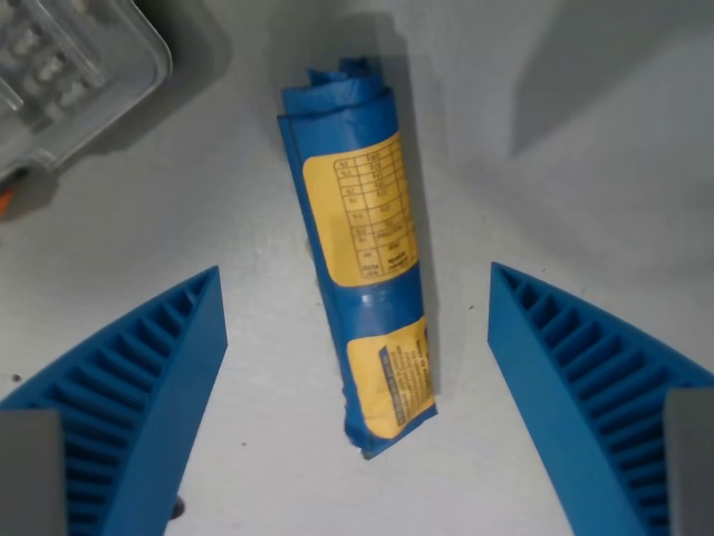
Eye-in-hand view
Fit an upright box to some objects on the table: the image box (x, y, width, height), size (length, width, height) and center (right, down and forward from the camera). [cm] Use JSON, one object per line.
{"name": "blue plastic wrapper", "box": [279, 59, 157, 399], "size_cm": [14.7, 3.8, 2.8], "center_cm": [0.4, 0.0, 25.3]}

